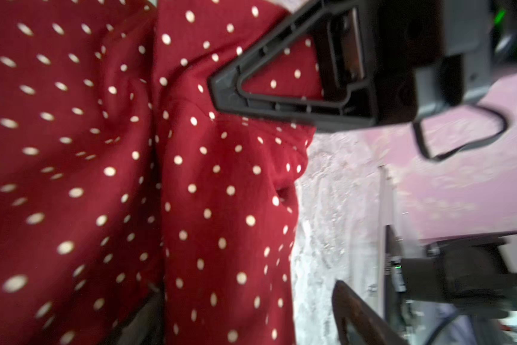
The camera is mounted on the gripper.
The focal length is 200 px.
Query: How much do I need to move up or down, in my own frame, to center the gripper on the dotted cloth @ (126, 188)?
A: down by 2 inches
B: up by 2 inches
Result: B
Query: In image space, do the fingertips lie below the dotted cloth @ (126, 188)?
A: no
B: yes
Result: B
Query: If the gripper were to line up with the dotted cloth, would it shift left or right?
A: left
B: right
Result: A
